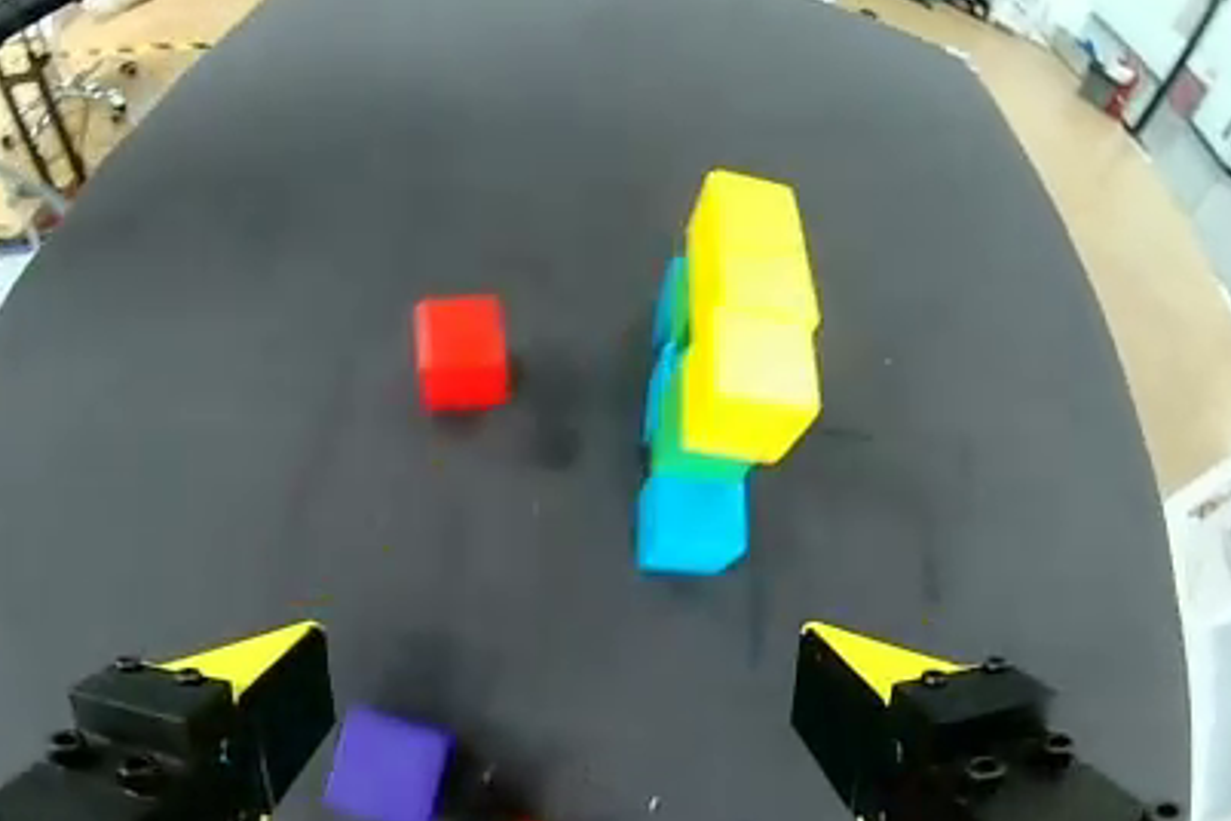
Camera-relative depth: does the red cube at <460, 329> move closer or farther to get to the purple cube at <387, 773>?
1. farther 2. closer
2
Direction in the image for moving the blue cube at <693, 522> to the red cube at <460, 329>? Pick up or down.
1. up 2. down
1
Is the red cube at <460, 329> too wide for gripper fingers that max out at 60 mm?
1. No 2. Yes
1
